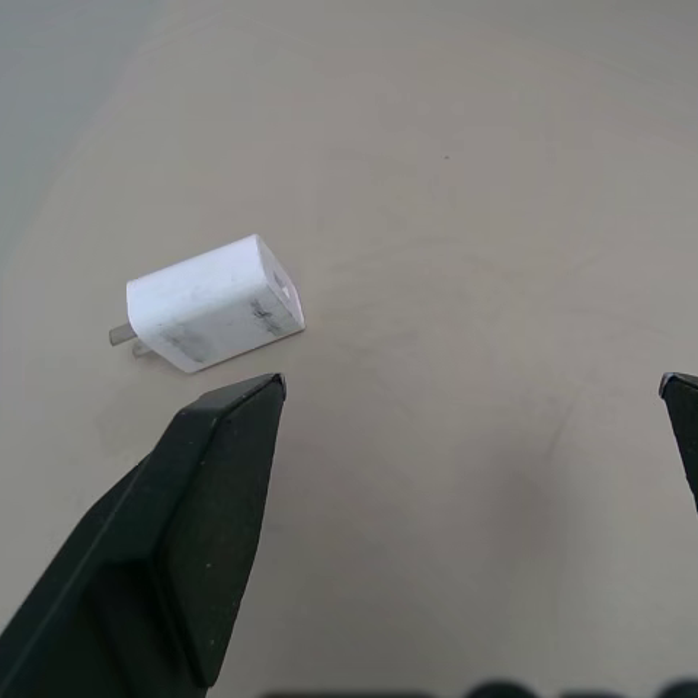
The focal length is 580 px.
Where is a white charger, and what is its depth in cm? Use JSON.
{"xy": [215, 306], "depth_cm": 14.2}
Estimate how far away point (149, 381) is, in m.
0.17
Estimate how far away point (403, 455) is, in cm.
14.3
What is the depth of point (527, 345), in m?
0.15
